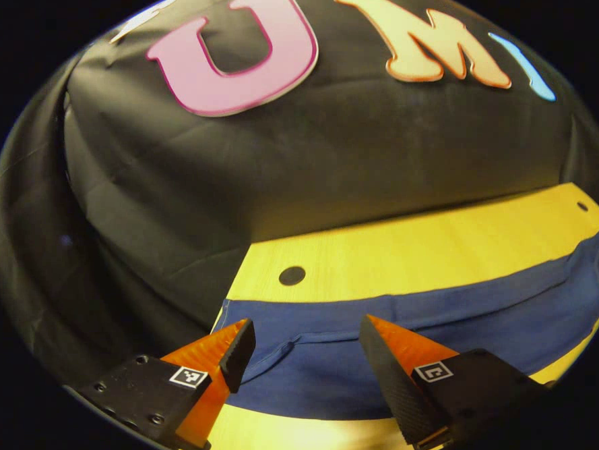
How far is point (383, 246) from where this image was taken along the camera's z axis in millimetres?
477

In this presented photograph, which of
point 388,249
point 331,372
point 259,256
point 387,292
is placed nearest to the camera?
point 331,372

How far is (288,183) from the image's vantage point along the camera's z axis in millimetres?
506

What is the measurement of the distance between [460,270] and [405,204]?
0.253m

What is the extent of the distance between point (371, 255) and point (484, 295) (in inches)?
10.69

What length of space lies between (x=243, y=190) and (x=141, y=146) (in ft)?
1.149

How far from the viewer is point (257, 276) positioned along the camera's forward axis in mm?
526

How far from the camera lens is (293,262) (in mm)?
530

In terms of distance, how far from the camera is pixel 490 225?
0.397 m

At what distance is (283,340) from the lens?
12.84 inches

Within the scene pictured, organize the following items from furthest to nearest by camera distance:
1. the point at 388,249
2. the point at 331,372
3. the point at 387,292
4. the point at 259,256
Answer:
the point at 259,256, the point at 388,249, the point at 387,292, the point at 331,372

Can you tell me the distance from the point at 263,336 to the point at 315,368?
0.418ft

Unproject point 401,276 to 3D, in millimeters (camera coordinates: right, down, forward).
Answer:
(202, 116, 382)

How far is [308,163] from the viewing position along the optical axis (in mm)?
468

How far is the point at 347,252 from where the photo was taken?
50.2 centimetres

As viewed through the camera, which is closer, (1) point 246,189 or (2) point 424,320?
(2) point 424,320

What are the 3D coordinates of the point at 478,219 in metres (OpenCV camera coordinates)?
(0.475, -0.022, 0.431)

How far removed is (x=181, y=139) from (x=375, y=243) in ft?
1.839

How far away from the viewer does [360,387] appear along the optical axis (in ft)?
0.679

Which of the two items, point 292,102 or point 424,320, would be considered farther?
point 292,102

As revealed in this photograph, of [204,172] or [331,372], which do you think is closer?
[331,372]

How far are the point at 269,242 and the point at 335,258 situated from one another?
22.9cm

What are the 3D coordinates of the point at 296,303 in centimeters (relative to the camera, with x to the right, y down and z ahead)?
(-0.6, 17.8, 40.3)
